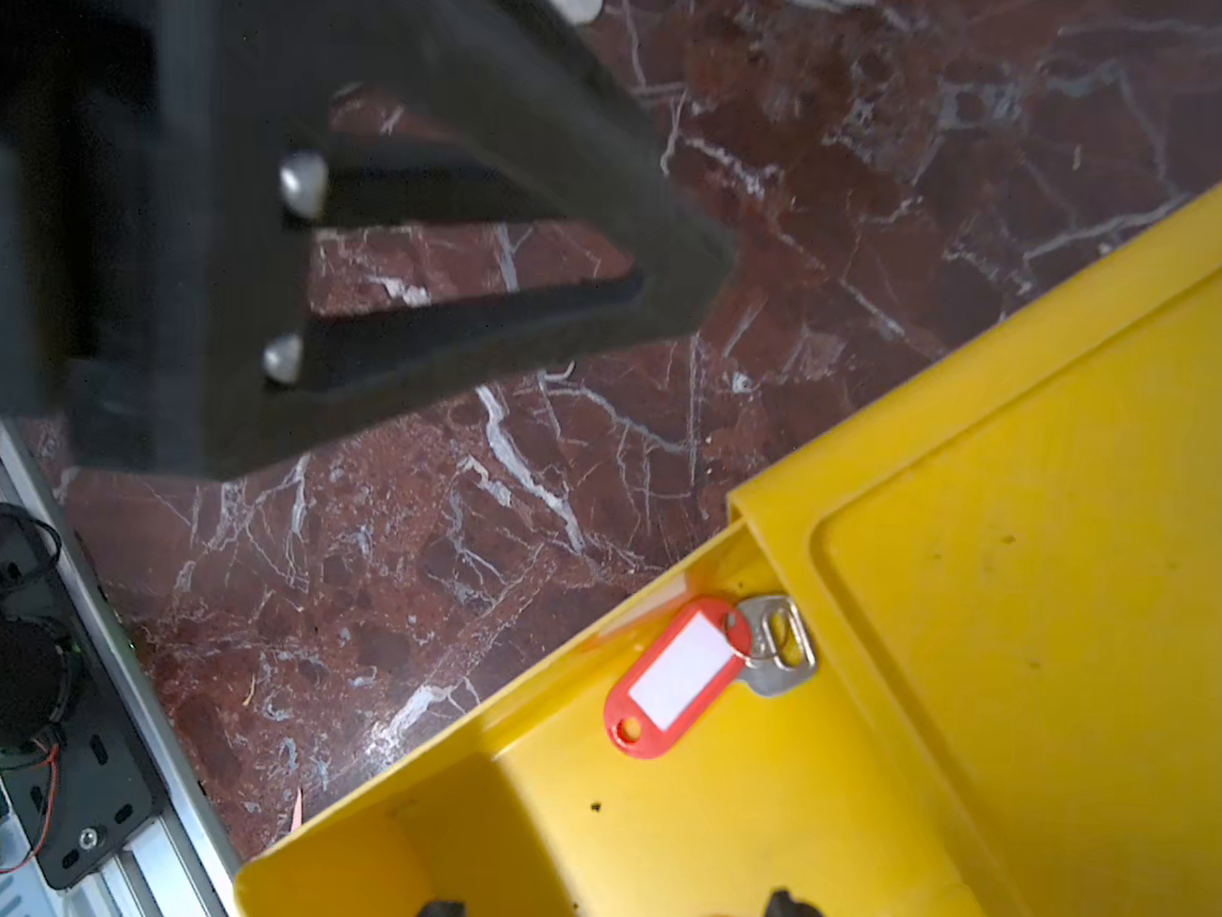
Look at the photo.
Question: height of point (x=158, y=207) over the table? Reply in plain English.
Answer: Its height is 0.306m.

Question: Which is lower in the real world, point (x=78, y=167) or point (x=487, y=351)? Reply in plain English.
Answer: Point (x=487, y=351) is lower.

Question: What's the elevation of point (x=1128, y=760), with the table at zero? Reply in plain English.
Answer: Its height is 0.220m.

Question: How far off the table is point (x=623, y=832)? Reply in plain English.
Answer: Its height is 0.150m.

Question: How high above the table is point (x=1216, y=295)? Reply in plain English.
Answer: It's 0.222m up.

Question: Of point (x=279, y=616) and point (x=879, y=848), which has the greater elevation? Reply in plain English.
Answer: Point (x=879, y=848) is higher.

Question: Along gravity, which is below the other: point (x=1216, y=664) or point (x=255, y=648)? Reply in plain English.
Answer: It's point (x=255, y=648).

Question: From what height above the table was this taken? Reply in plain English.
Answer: It's 0.359m up.

